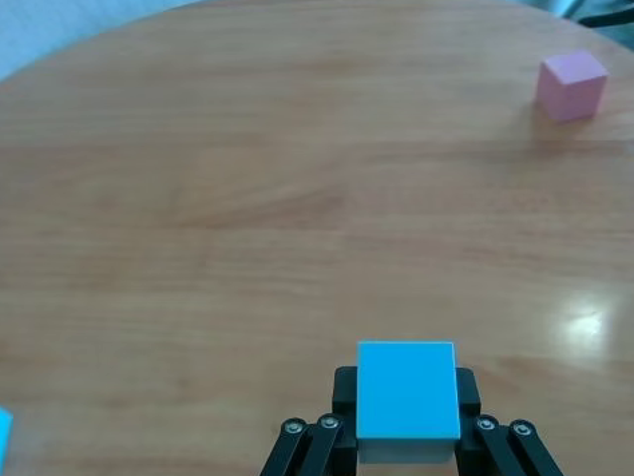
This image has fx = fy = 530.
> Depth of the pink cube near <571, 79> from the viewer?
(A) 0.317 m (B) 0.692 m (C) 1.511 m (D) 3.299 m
A
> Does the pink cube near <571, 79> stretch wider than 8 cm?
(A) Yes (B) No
B
